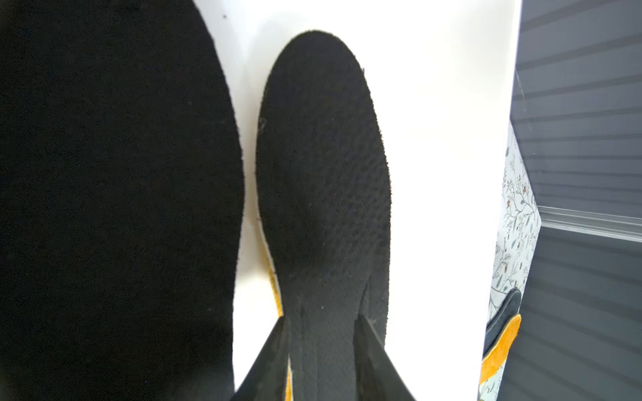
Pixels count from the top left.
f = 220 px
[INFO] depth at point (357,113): 114 mm
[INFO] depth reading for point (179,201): 71 mm
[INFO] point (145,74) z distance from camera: 61 mm
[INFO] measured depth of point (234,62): 93 mm
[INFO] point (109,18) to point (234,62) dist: 42 mm
